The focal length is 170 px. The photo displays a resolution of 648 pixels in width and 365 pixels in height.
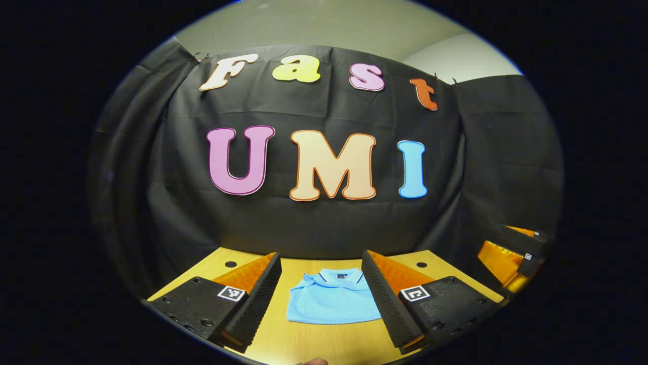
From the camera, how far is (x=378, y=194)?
0.630 m

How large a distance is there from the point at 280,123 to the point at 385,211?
599mm

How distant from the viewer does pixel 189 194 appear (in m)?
0.559

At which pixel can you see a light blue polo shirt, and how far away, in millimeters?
[331,301], 370 millimeters

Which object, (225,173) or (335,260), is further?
(335,260)

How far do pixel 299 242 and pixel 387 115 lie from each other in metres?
0.729

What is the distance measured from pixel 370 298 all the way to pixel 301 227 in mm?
403

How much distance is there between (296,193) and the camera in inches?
23.81

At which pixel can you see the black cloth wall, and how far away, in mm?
[324,223], 630 mm

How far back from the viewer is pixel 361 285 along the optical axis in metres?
0.455

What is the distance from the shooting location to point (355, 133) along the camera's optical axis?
2.038ft

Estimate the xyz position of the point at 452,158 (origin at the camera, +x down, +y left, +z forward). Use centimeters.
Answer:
(-14.9, -64.1, 60.8)

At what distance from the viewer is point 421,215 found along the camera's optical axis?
653 mm

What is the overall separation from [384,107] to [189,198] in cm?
101.8

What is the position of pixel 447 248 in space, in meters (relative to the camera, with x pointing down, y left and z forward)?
(0.371, -0.636, 0.594)

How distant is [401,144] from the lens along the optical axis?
0.621 metres

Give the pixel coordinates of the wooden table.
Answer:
(304, 339)

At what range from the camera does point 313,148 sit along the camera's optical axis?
0.605 meters
